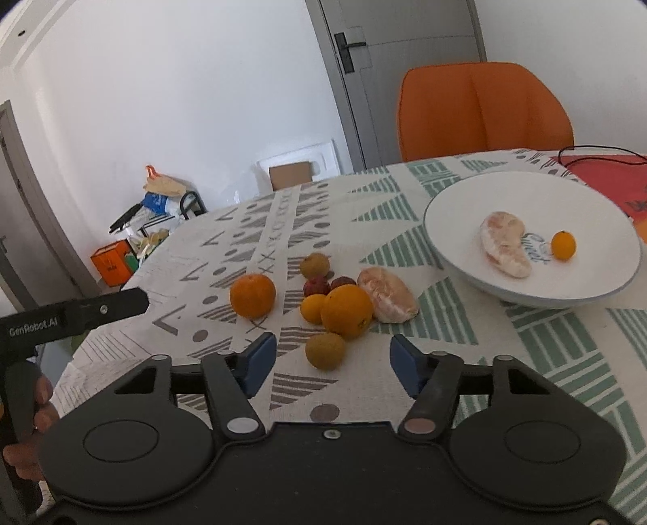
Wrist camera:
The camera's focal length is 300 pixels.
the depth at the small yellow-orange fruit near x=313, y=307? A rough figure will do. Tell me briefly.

I'd estimate 24 centimeters.

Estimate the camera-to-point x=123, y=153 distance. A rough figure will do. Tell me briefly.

About 161 centimeters.

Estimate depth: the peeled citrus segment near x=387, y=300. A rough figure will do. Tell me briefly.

Approximately 22 centimeters.

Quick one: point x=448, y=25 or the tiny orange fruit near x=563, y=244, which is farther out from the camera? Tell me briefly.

Point x=448, y=25 is farther.

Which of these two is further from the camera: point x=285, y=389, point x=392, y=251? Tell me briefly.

Point x=392, y=251 lies farther out.

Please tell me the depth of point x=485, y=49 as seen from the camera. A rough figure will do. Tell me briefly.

Roughly 116 centimeters.

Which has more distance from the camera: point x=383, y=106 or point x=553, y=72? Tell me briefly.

That's point x=383, y=106.

